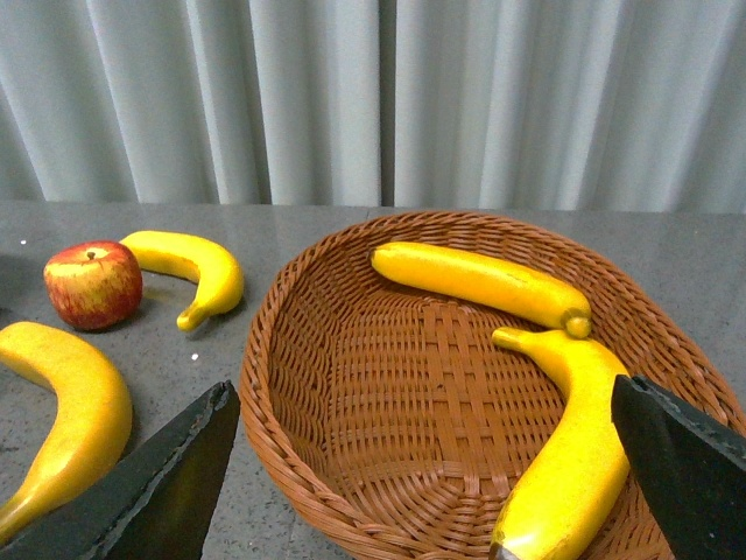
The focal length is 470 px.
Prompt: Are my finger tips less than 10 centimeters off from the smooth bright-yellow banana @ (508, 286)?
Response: no

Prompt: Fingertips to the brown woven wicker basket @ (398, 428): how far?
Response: 19.6 centimeters

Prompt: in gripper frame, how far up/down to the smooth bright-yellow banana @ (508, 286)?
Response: down: 11.3 centimeters

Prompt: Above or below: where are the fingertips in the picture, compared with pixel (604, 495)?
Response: above

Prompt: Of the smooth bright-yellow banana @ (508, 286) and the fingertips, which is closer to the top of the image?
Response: the smooth bright-yellow banana @ (508, 286)

